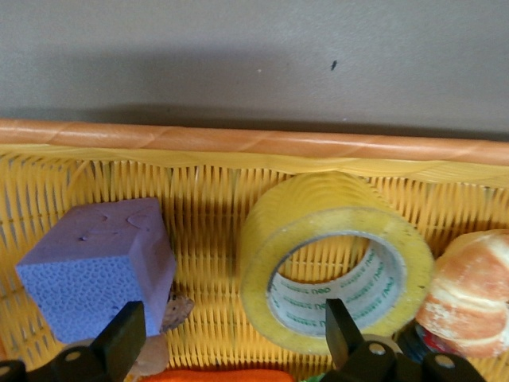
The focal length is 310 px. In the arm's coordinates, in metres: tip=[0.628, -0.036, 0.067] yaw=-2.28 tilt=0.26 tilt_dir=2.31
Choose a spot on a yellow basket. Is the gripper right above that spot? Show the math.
Yellow basket: at (448, 185)
Spot straight below the gripper: (237, 289)
Gap right in the picture: about 0.139 m
Gap up in the picture: about 0.044 m
Picture right, in the arm's axes = (cos(yaw), sin(yaw)) = (cos(-2.28), sin(-2.28)) = (-0.651, -0.759)
Picture up, in the arm's axes = (-sin(yaw), cos(yaw)) = (0.759, -0.651)
Move = gap right * picture right + gap up * picture up = 0.139 * (-0.651, -0.759) + 0.044 * (0.759, -0.651) = (-0.057, -0.134) m
Goal = tip + move = (0.628, -0.036) + (-0.057, -0.134) = (0.571, -0.170) m
Distance to move = sqrt((-0.057)^2 + (-0.134)^2) = 0.146 m
Lined up (within 0.02 m)? 0.146 >= 0.02, so no
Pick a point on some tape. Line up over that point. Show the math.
Tape: at (312, 207)
Spot straight below the gripper: (237, 289)
Gap right in the picture: about 0.041 m
Gap up in the picture: about 0.049 m
Picture right, in the arm's axes = (cos(yaw), sin(yaw)) = (cos(-2.28), sin(-2.28)) = (-0.651, -0.759)
Picture up, in the arm's axes = (-sin(yaw), cos(yaw)) = (0.759, -0.651)
Move = gap right * picture right + gap up * picture up = 0.041 * (-0.651, -0.759) + 0.049 * (0.759, -0.651) = (0.010, -0.063) m
Goal = tip + move = (0.628, -0.036) + (0.010, -0.063) = (0.638, -0.099) m
Distance to move = sqrt(0.010^2 + (-0.063)^2) = 0.064 m
Already lined up (within 0.02 m)? 0.064 >= 0.02, so no
